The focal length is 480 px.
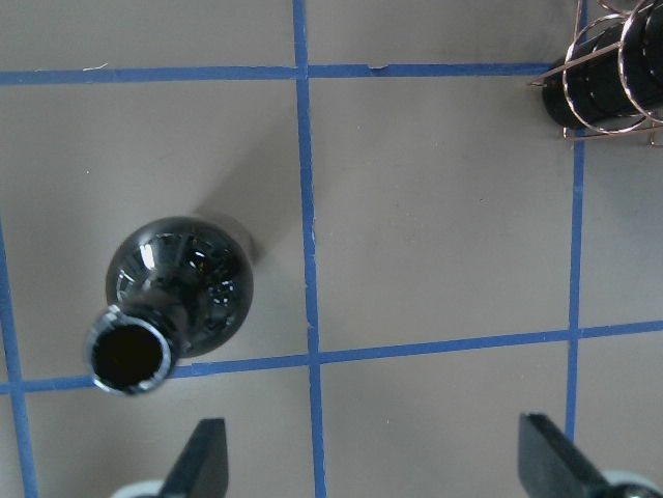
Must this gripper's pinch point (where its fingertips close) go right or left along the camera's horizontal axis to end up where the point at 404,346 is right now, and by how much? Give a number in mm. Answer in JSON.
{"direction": "right", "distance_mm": 49}

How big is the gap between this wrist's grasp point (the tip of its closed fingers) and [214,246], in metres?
0.125

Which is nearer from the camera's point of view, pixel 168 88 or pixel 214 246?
pixel 214 246

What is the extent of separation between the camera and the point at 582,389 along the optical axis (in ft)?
1.502

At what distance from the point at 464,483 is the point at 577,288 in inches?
8.34

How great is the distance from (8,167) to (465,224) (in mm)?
368

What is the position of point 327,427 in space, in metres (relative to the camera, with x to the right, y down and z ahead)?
(-0.009, 0.161, 0.425)

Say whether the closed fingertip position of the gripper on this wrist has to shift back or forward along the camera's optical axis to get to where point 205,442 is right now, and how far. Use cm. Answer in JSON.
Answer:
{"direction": "back", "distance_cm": 3.2}

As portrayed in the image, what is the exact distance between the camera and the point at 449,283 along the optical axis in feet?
1.392

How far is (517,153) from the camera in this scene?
41.8 centimetres

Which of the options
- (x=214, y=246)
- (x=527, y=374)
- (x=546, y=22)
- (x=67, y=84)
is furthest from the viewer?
(x=527, y=374)

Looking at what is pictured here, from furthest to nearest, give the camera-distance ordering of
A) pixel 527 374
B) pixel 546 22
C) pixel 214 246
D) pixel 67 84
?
pixel 527 374
pixel 546 22
pixel 67 84
pixel 214 246

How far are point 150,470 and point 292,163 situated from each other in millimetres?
287

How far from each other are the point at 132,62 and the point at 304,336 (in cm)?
25.7

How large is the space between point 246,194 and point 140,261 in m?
0.167

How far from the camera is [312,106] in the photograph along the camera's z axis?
0.388 meters

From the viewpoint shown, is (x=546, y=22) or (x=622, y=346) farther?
(x=622, y=346)

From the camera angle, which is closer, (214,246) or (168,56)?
(214,246)

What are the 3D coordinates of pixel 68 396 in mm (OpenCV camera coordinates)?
(-219, 123, 389)

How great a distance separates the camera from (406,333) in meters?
0.424

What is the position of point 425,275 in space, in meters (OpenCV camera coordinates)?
(0.077, 0.026, 0.420)

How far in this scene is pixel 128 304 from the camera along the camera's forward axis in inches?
6.22

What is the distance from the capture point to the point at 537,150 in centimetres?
42.0

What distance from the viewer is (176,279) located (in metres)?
0.218

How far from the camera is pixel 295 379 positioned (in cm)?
41.5

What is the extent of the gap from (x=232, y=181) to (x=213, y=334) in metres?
0.182

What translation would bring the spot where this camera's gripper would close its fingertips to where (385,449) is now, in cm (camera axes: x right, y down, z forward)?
(3.3, 12.5, 27.6)
